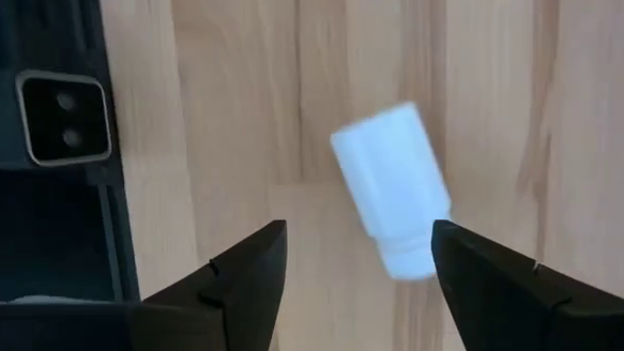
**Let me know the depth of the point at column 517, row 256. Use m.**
around 0.075 m

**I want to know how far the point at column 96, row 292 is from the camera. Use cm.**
around 23.5 cm

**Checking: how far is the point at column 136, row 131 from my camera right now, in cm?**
around 20.3 cm

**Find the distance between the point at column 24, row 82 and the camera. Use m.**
around 0.155 m

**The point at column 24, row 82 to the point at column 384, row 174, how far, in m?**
around 0.168 m

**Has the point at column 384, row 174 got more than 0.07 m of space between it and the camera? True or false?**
true

